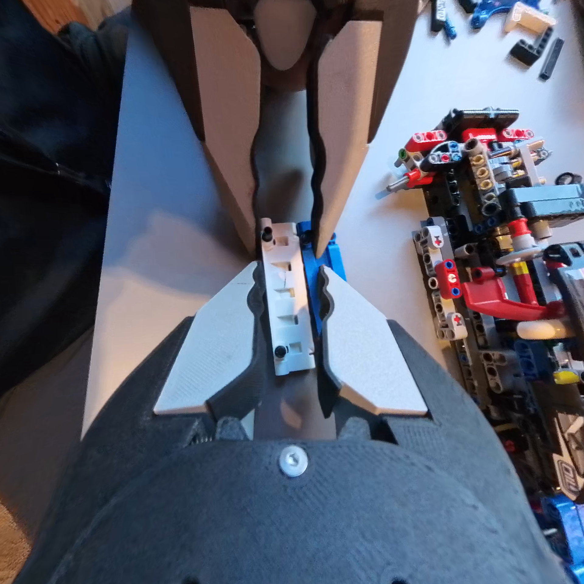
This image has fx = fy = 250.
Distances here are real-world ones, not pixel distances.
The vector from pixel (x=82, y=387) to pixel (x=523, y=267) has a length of 289 millimetres.
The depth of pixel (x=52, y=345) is 171 millimetres.
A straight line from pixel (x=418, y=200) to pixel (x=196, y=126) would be 149 millimetres long.
